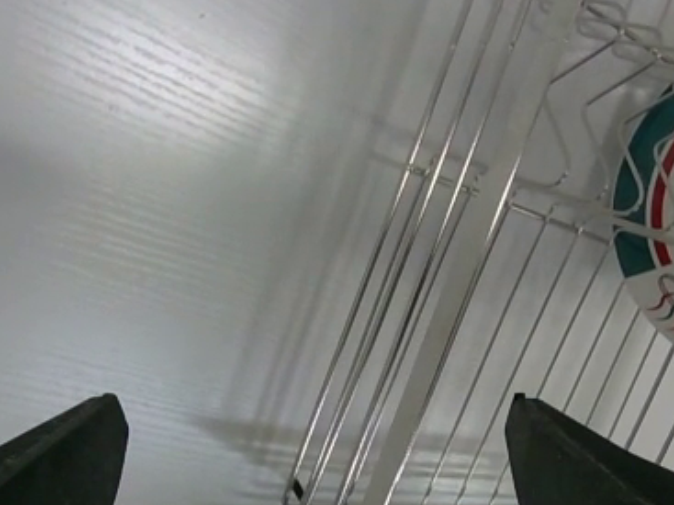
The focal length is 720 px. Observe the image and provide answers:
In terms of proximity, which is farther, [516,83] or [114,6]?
[516,83]

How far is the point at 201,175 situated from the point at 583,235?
0.835ft

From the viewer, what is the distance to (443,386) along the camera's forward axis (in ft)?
1.445

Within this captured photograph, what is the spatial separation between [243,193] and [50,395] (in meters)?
0.128

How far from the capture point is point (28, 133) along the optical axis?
291 millimetres

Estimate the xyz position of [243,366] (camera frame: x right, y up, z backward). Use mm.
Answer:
(-48, -59, -369)

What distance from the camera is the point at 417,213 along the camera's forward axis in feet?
1.291

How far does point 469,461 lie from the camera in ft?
1.558

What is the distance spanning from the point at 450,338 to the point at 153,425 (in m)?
0.158

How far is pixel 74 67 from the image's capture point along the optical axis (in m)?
0.293

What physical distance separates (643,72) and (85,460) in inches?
16.48

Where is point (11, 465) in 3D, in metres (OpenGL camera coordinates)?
(-0.046, -0.030, -0.100)

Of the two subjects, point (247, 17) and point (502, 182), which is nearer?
point (502, 182)

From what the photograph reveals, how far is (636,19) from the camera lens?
0.429 meters

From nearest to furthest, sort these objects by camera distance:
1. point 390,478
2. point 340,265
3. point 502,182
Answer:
point 502,182
point 390,478
point 340,265

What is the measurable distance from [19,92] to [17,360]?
0.112 metres

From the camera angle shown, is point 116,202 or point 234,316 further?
point 234,316

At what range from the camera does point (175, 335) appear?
1.132 ft

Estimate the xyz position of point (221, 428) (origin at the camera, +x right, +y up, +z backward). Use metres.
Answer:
(-0.061, -0.093, -0.373)

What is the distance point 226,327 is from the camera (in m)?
0.358

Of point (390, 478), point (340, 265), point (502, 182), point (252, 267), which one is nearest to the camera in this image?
point (502, 182)

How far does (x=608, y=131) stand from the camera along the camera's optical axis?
44.3 cm

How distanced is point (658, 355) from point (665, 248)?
149mm
